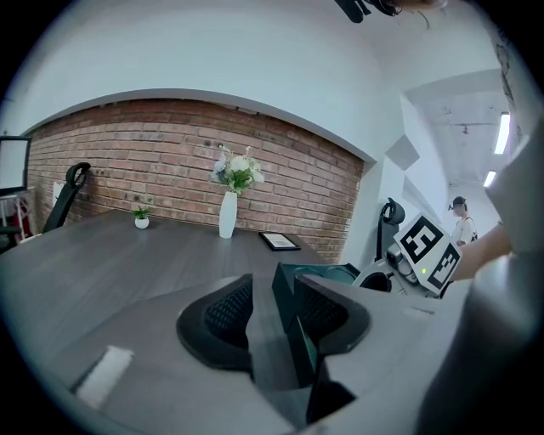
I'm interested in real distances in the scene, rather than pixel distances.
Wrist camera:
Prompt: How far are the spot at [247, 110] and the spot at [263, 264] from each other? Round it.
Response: 78 cm

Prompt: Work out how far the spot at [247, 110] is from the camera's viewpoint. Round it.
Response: 59 cm

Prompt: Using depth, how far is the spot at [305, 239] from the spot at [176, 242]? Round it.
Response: 76 cm

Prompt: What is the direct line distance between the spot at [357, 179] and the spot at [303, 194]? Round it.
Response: 53 cm

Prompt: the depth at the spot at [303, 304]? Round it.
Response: 9 cm

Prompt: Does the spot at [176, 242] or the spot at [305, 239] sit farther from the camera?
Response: The spot at [305, 239]

